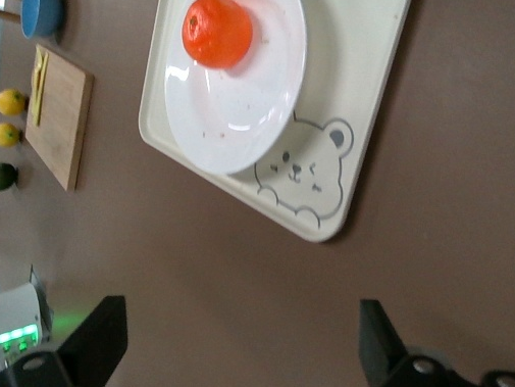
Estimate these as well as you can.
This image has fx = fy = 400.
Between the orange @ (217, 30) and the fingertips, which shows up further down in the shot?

the fingertips

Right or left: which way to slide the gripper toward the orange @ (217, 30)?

left

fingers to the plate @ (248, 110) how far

293 millimeters

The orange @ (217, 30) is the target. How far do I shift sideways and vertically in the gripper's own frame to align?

left by 40 millimeters / up by 164 millimeters

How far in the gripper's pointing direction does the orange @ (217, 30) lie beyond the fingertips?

246 millimeters

